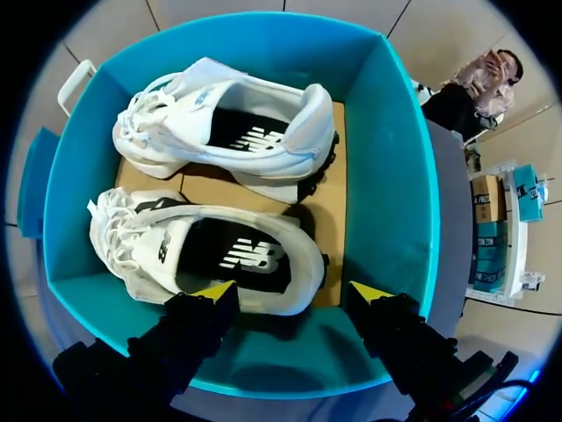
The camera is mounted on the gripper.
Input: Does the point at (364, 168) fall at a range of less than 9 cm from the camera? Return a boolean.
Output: False
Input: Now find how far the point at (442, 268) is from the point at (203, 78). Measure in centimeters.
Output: Approx. 41.3 cm
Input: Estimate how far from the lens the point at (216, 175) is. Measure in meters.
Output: Approx. 0.208 m
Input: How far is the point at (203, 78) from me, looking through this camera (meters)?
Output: Approx. 0.114 m
